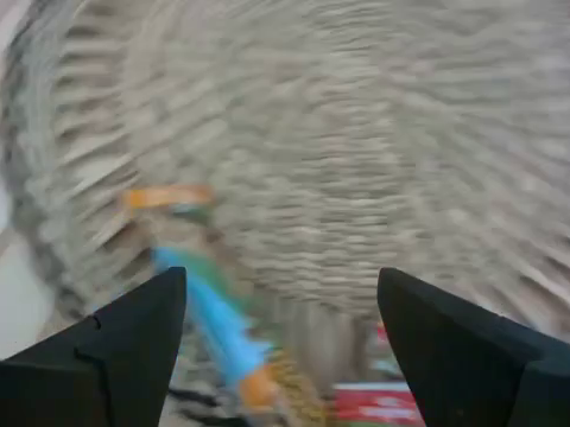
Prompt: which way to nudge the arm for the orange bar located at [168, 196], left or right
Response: left

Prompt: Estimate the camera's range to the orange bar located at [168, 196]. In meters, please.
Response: around 0.193 m

